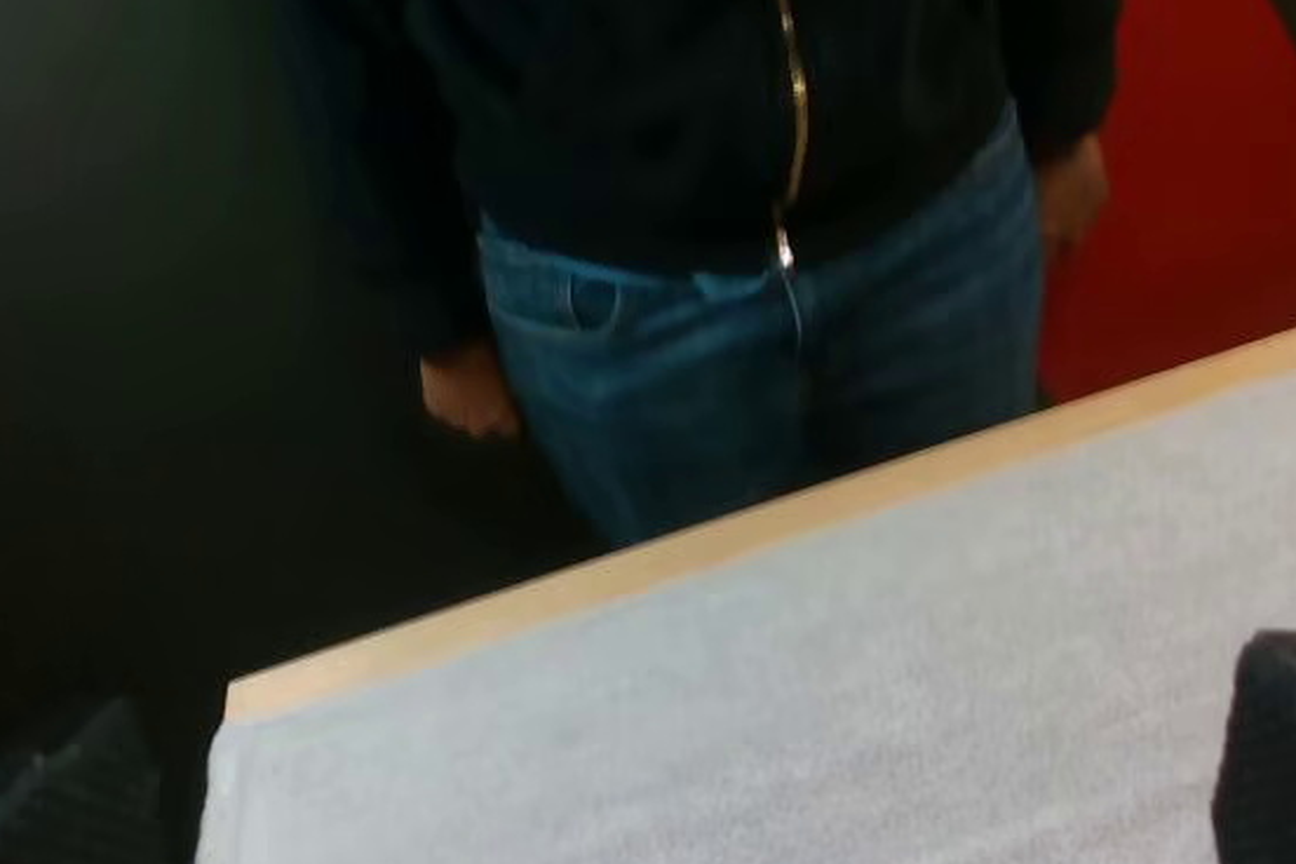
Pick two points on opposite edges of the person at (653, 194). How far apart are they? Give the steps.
Real size ≈ 54.8 cm
Edge pixels: (332, 194), (1099, 194)
Apparent size = 1099 - 332 = 767 px
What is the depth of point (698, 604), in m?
0.833
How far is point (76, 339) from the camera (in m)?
1.139
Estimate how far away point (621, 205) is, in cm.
87.1
